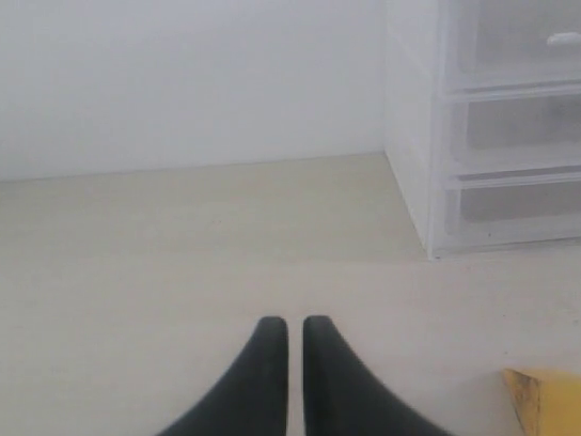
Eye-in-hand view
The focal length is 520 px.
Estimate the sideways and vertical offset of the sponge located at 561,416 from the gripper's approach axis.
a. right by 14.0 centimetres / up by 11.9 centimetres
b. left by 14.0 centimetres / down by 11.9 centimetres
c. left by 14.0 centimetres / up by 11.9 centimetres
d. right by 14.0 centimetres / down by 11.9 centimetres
d. right by 14.0 centimetres / down by 11.9 centimetres
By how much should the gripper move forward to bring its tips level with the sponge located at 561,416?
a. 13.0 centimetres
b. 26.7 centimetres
a. 13.0 centimetres
